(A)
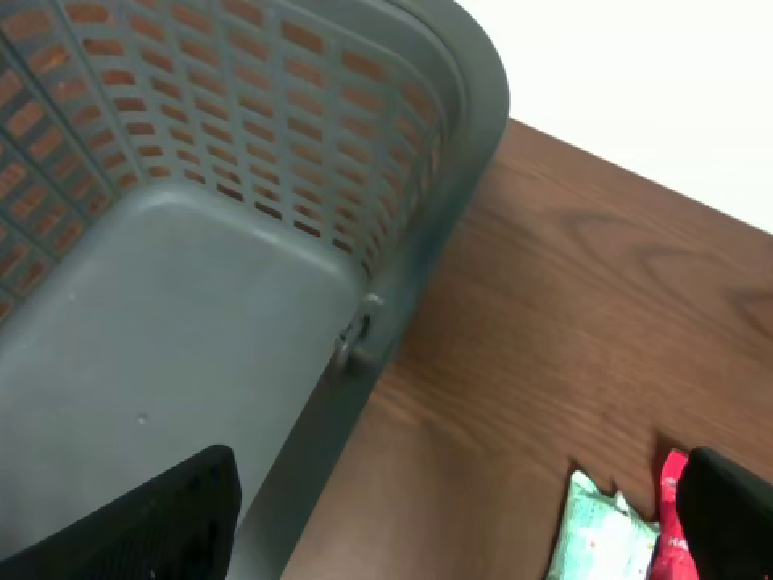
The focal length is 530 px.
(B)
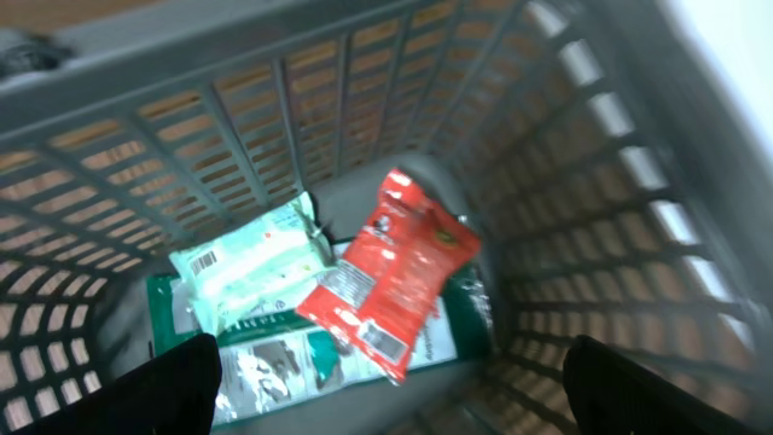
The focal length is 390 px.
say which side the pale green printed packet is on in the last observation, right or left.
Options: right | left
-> left
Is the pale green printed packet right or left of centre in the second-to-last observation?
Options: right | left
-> right
